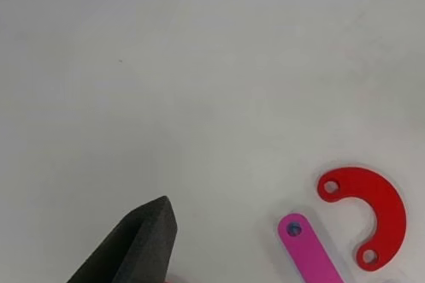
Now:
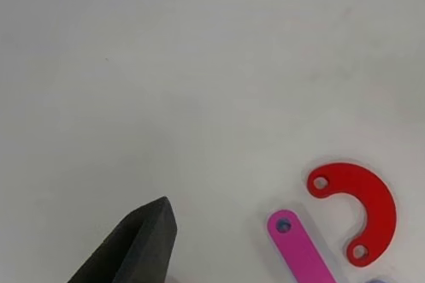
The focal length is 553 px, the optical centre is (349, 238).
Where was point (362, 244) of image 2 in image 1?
[371, 249]
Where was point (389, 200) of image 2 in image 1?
[399, 205]
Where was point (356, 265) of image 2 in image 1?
[365, 269]
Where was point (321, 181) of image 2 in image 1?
[331, 185]
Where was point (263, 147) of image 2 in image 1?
[274, 150]
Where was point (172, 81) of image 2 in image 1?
[184, 84]
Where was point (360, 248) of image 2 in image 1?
[370, 252]
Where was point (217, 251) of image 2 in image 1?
[227, 254]
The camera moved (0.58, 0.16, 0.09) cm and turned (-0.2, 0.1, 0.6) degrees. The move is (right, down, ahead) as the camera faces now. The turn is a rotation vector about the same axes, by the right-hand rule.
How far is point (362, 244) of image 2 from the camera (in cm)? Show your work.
In image 1: (371, 249)
Lens distortion: small
Corrected for the turn = (371, 249) rotated by (0.2, -0.1, -0.6) degrees = (370, 247)
Parallax in x = 370 - 362 = 8 px, too small to triangulate
Depth by eye ≈ 35.1 cm
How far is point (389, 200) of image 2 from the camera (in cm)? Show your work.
In image 1: (399, 205)
Lens distortion: small
Corrected for the turn = (399, 205) rotated by (0.2, -0.1, -0.6) degrees = (398, 203)
Parallax in x = 398 - 389 = 9 px, too small to triangulate
Depth by eye ≈ 35.4 cm
